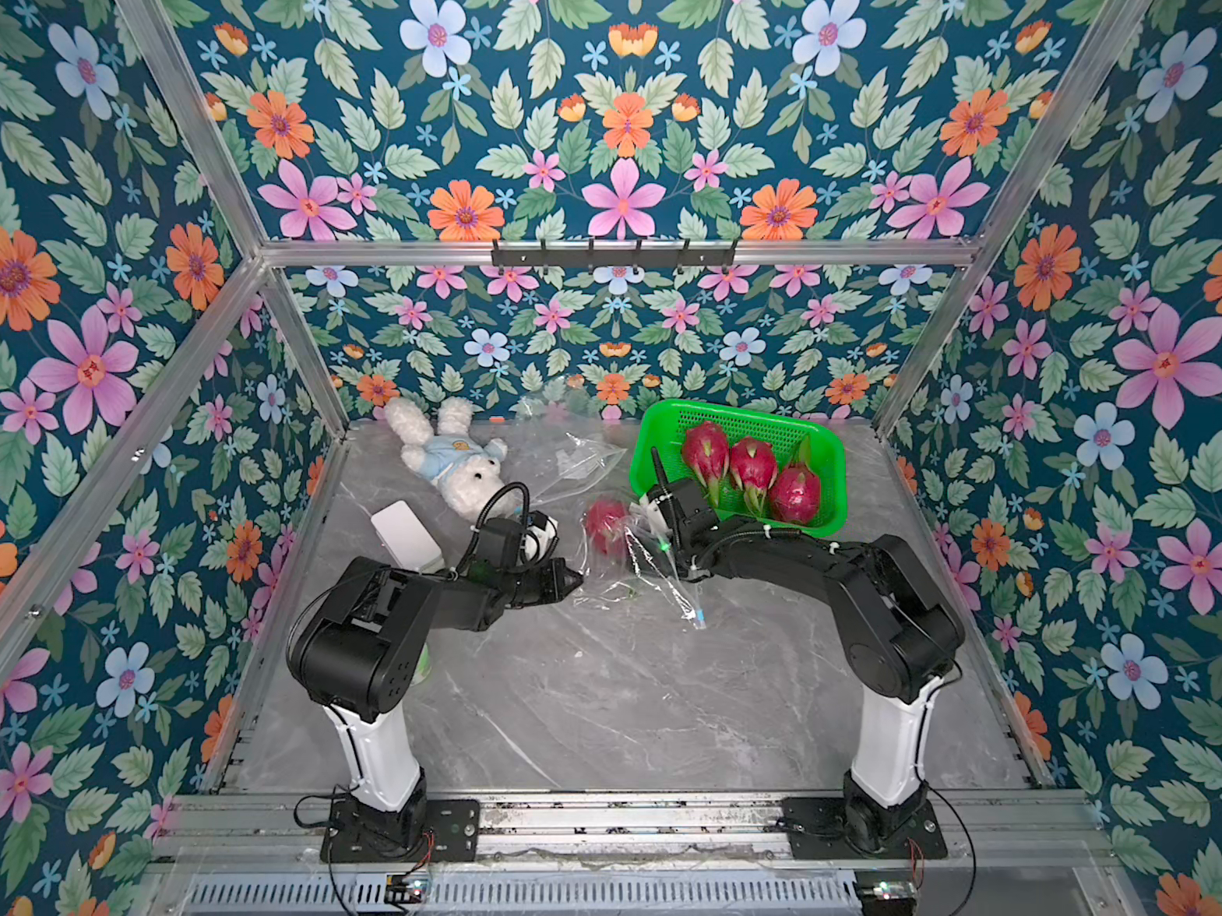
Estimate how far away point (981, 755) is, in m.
0.815
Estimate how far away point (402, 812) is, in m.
0.641
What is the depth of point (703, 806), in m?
0.776
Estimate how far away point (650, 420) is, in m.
1.109
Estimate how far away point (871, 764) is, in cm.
62.7
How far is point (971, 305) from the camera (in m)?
0.998
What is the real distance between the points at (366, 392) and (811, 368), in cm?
91.8
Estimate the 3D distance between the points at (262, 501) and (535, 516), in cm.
49.8
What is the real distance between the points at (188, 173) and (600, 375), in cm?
72.7
